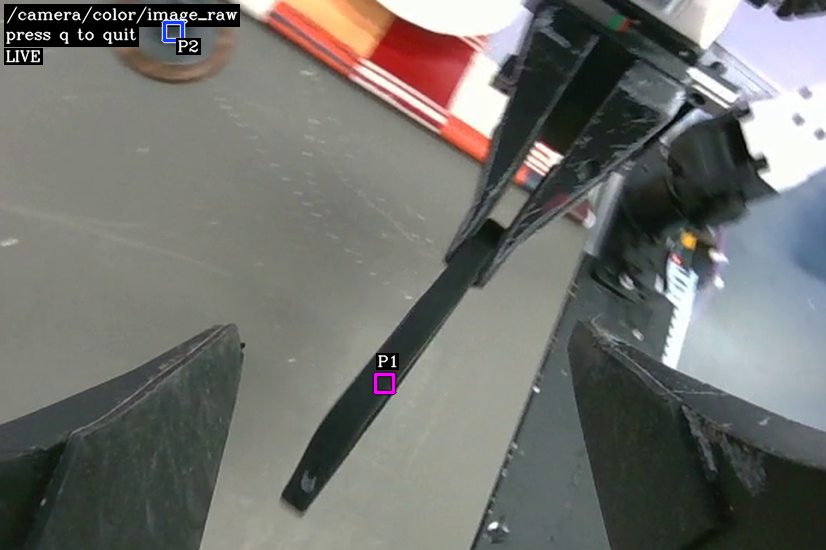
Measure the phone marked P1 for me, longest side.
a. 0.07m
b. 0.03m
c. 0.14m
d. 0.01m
c. 0.14m

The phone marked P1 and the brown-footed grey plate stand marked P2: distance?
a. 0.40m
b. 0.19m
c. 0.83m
a. 0.40m

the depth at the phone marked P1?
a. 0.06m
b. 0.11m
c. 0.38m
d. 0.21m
d. 0.21m

